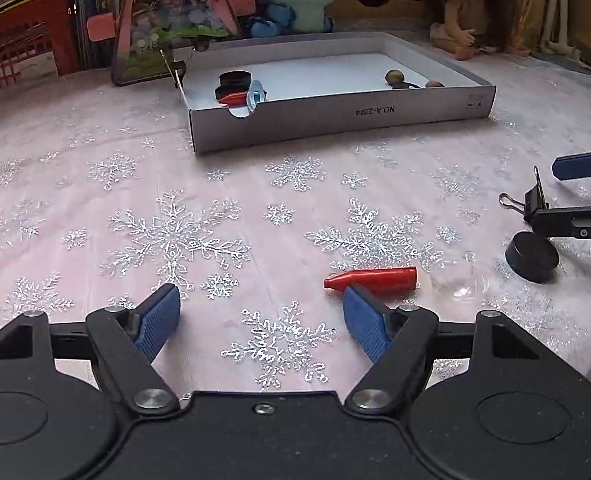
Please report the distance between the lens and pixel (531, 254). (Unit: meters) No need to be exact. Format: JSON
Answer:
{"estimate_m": 0.18}
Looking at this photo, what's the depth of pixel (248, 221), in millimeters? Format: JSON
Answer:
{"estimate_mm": 215}
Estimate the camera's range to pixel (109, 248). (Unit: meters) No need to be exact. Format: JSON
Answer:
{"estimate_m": 0.19}
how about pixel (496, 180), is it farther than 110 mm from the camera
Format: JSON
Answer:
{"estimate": true}
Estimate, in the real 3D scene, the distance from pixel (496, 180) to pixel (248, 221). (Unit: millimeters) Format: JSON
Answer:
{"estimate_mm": 190}
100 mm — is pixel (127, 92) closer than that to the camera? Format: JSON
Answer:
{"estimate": false}
